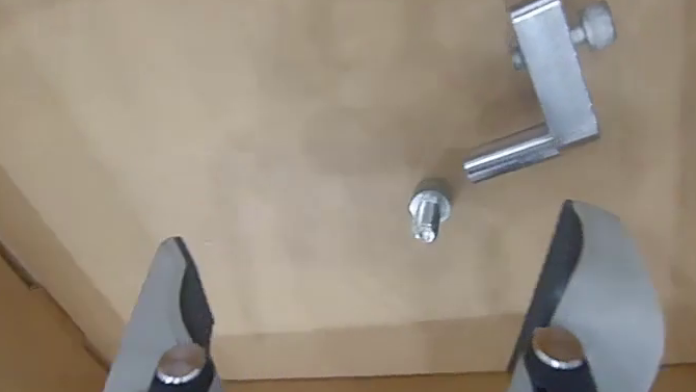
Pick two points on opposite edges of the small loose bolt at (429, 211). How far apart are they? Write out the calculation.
Physical size ≈ 1.9 cm
Opposite edges: (429, 179), (429, 242)
Size in the image = 242 − 179 = 63 px
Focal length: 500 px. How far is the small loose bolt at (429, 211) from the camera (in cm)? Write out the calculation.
Distance from the camera = focal length × physical size / size in the image = 500 × 1.9 / 63 = 15.1 cm
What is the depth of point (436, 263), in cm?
17.1
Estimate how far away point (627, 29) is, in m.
0.118
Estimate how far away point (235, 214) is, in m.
0.174
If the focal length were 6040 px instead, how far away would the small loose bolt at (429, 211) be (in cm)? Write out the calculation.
Distance from the camera = focal length × physical size / size in the image = 6040 × 1.9 / 63 = 182.2 cm
